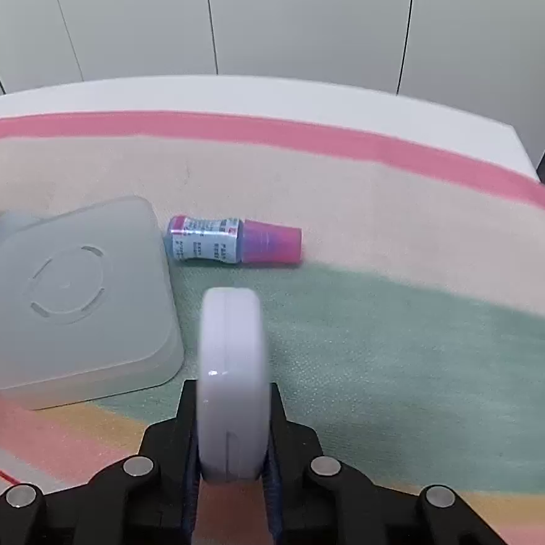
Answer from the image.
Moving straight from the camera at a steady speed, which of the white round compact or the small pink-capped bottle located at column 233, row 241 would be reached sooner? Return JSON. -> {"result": "the white round compact"}
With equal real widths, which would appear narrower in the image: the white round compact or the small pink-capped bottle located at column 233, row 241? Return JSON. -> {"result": "the small pink-capped bottle"}
